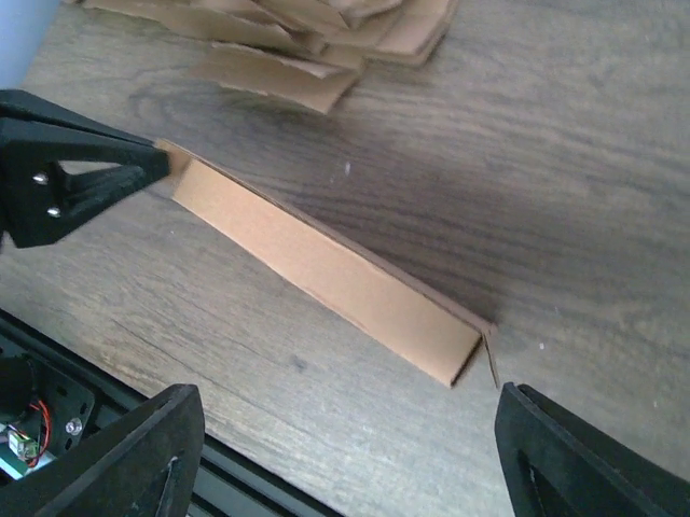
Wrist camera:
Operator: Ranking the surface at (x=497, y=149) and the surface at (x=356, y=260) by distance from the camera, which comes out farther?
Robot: the surface at (x=497, y=149)
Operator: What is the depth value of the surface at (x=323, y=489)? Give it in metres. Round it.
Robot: about 0.32 m
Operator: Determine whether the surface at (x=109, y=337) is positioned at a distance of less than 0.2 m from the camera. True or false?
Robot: false
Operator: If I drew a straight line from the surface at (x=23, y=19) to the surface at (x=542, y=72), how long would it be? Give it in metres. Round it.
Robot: about 0.69 m
